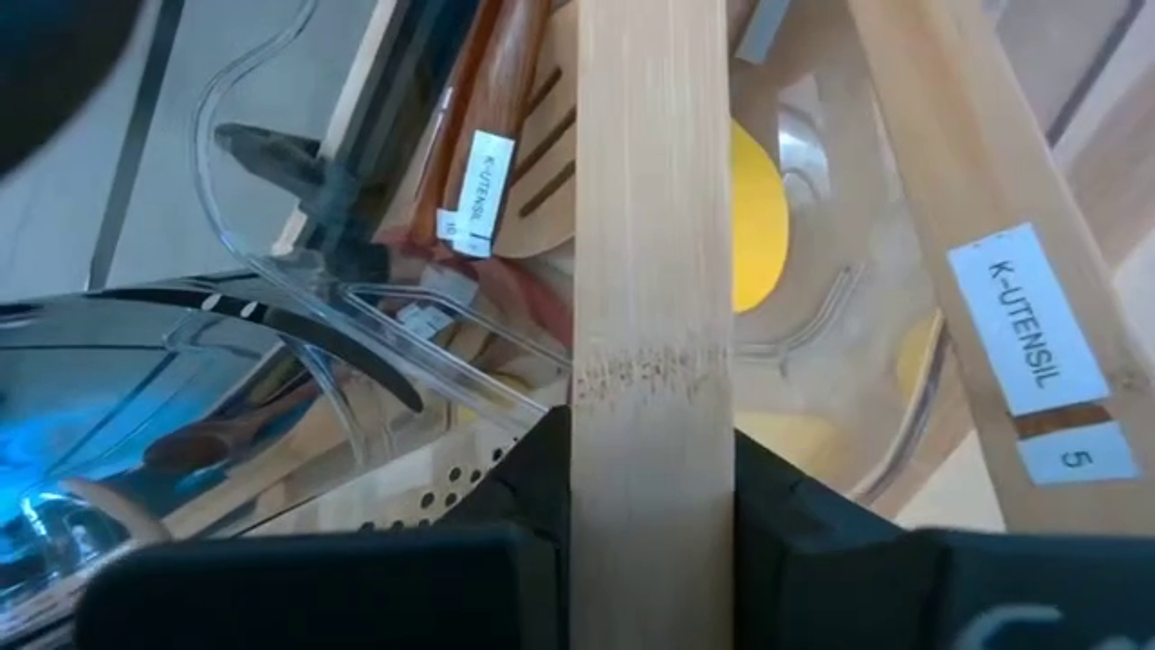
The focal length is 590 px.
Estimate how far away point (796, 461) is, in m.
0.201
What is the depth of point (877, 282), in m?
0.185
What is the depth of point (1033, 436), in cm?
8.6
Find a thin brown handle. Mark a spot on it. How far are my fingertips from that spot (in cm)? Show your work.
Where the fingertips would meet: pixel (635, 432), depth ≈ 11.0 cm
Thin brown handle: pixel (502, 87), depth ≈ 16.9 cm
Ahead = object depth - fingertip depth = 16.9 - 11.0 = 5.9 cm
Right of the fingertips ≈ -3.3 cm
Down from the fingertips ≈ -9.0 cm
Straight-line distance = √(ahead² + right² + down²) = √(5.9² + (-3.3)² + (-9.0)²) = 11.3 cm
